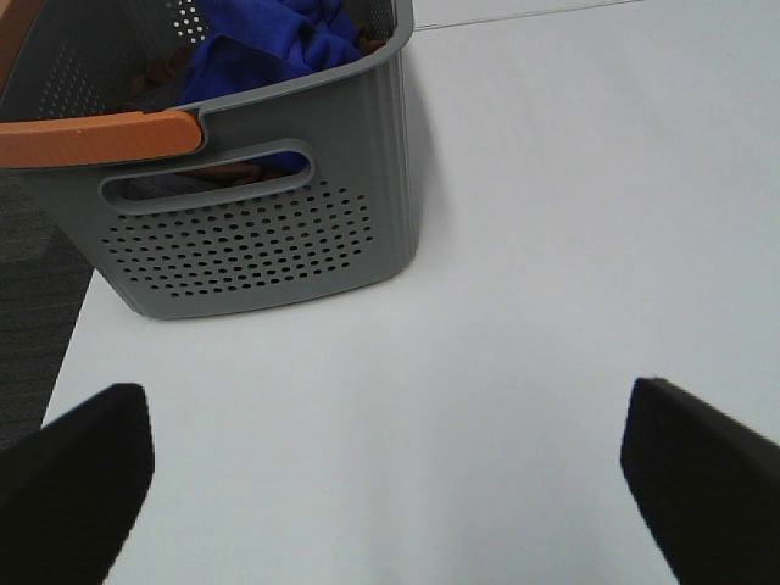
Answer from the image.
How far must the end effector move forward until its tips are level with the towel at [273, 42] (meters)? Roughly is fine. 0.43 m ahead.
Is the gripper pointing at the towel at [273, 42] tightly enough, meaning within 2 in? nope
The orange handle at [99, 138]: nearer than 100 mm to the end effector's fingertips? nope
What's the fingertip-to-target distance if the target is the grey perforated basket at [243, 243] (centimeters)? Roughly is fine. Roughly 29 cm.
